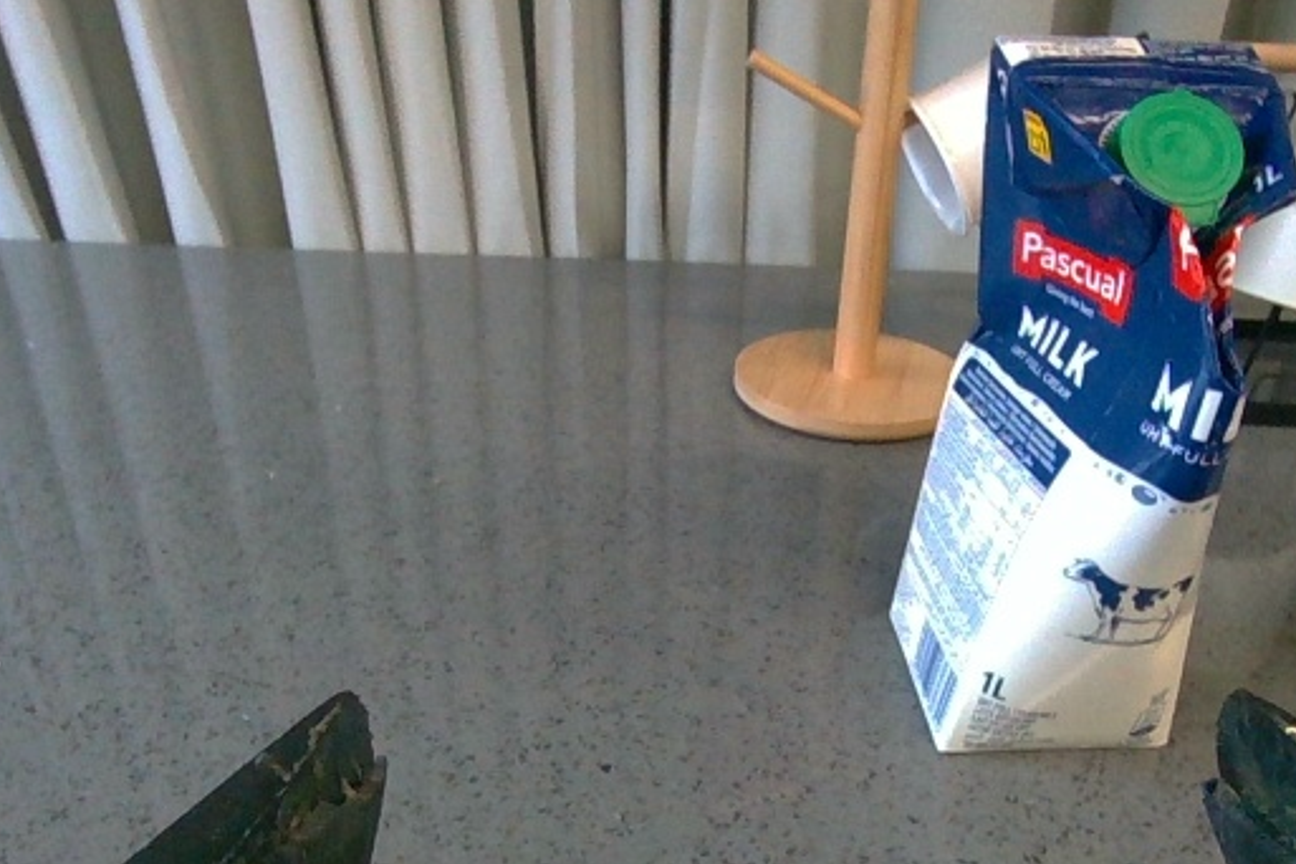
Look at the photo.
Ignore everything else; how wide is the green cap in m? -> Approximately 0.029 meters.
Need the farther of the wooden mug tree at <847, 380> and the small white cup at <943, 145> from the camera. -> My answer is the wooden mug tree.
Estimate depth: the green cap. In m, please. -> About 0.233 meters from the camera.
